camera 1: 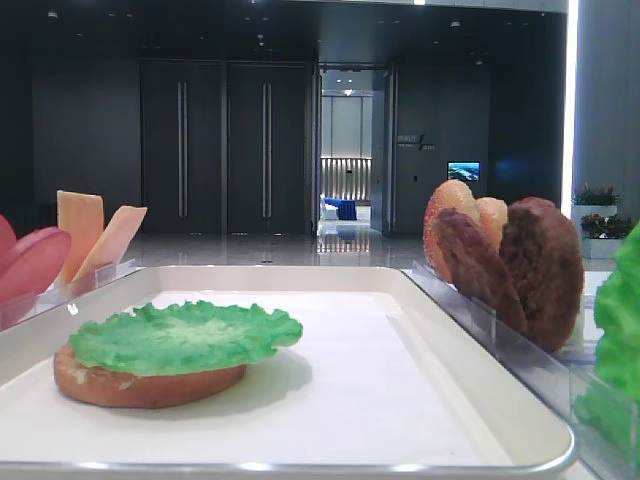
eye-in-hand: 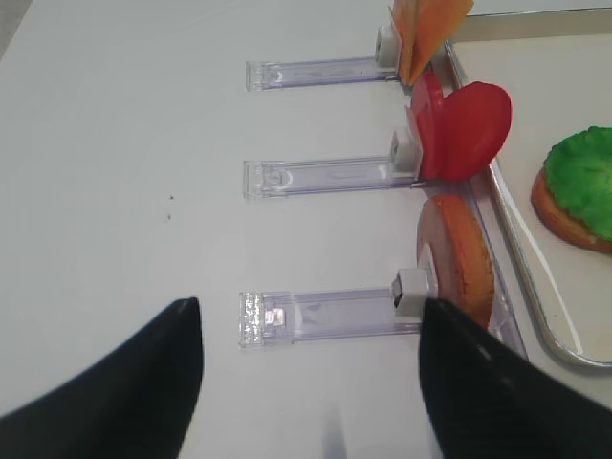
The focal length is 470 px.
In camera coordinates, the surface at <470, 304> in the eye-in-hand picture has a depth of 246 mm.
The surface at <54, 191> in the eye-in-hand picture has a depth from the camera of 424 mm.
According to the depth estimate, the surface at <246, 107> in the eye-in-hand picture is 466 mm from the camera.
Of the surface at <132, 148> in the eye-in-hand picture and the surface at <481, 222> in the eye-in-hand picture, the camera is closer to the surface at <481, 222> in the eye-in-hand picture.
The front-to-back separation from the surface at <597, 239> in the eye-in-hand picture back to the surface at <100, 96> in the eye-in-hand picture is 174 mm.
